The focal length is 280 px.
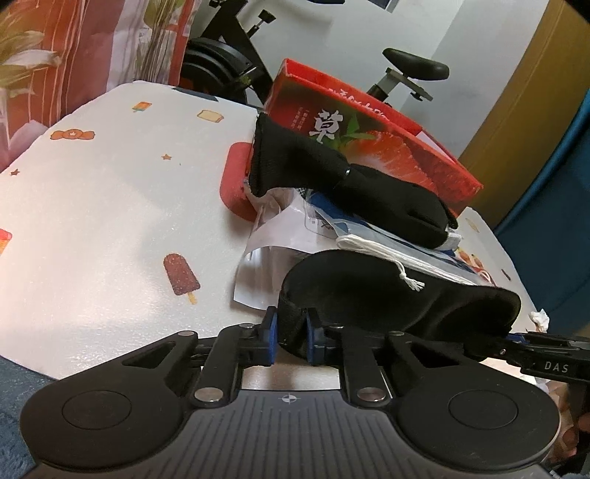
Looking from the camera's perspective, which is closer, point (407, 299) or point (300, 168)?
point (407, 299)

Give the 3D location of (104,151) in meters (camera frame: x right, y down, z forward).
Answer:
(-0.206, -0.107, 0.242)

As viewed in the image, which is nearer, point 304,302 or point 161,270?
point 304,302

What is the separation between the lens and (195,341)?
9.0 cm

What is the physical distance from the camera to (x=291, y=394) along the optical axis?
61 mm

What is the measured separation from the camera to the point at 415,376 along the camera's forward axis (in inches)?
2.52

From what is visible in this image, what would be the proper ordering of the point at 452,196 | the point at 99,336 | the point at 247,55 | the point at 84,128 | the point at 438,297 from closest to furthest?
1. the point at 99,336
2. the point at 438,297
3. the point at 84,128
4. the point at 452,196
5. the point at 247,55

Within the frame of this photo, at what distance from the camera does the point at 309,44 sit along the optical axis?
0.924 metres

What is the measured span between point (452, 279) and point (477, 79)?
957 millimetres

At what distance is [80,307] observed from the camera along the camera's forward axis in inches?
5.36

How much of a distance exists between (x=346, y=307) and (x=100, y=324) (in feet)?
0.503

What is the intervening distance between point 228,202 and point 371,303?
0.576 feet

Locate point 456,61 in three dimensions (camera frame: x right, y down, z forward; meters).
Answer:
(0.670, -0.754, 0.766)

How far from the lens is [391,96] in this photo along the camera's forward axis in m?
1.089

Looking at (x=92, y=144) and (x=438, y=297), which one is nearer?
(x=438, y=297)

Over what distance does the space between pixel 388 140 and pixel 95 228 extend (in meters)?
0.305

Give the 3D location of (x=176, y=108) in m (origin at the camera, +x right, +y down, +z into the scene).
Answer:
(-0.186, -0.229, 0.382)

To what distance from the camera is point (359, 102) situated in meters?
0.451

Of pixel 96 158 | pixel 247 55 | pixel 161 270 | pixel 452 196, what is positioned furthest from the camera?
pixel 247 55

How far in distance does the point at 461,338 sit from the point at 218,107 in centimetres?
50.3

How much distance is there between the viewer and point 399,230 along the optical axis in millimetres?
200

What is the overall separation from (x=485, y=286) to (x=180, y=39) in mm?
816

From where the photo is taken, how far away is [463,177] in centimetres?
30.9
